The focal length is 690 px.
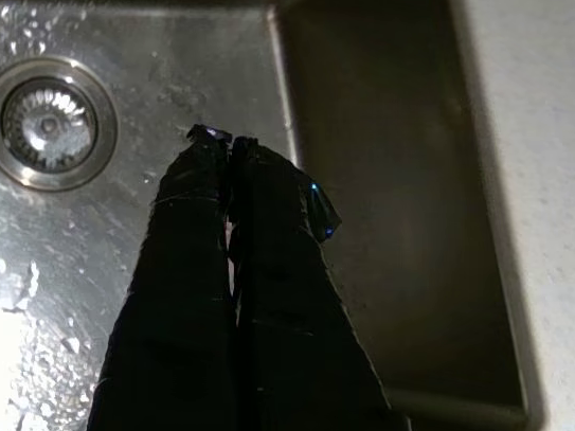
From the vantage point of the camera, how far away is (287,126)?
67.3 cm

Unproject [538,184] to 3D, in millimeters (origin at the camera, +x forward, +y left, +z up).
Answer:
(517, -168, 21)

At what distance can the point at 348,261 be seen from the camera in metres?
0.630

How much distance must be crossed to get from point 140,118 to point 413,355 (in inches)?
11.84

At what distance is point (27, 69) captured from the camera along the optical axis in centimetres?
54.7

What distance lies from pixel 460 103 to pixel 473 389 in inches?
8.00

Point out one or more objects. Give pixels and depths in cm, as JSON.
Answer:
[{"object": "drain", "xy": [48, 123], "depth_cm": 55.4}]

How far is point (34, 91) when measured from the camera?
55.0 cm

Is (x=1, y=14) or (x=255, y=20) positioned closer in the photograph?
(x=1, y=14)

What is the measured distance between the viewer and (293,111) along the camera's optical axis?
0.670 meters

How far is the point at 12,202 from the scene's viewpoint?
530mm

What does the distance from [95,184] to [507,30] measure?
1.099 ft

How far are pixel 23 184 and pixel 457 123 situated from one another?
1.100 ft

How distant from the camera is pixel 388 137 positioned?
0.580 metres

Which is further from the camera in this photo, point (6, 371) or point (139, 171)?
point (139, 171)

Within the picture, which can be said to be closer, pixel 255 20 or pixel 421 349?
pixel 421 349

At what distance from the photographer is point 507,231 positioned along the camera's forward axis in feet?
1.651

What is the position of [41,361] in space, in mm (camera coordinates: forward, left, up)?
(525, 196, -117)
